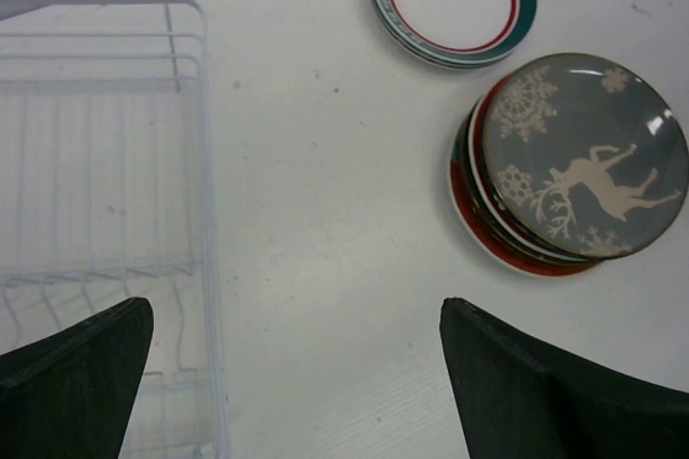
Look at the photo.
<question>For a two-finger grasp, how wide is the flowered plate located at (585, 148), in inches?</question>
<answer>Around 8.3 inches across.</answer>
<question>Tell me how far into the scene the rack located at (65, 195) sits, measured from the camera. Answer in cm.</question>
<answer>Around 46.1 centimetres.</answer>
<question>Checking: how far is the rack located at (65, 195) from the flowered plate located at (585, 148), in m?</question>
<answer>~0.518 metres</answer>
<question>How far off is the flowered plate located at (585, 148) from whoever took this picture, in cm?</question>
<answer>Close to 48.5 centimetres.</answer>
